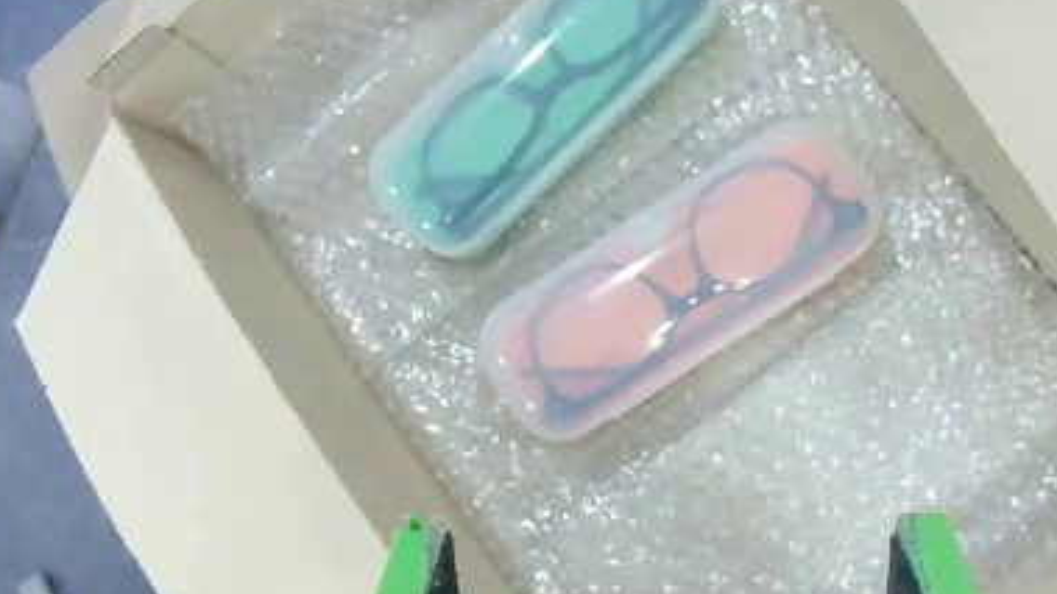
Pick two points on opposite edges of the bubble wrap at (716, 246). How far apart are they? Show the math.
True size ≈ 24.7 cm
Edges: (434, 467), (896, 106)
Size in pixels = √((896 − 434)² + (467 − 106)²) = 586 px
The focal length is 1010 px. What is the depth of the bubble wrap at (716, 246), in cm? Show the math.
Distance from the camera = focal length × true size / size in pixels = 1010 × 24.7 / 586 = 42.6 cm
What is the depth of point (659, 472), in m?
0.406
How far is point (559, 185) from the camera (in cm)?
42.6
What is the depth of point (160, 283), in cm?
44.3
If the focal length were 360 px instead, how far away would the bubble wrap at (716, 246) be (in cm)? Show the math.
Distance from the camera = focal length × true size / size in pixels = 360 × 24.7 / 586 = 15.2 cm
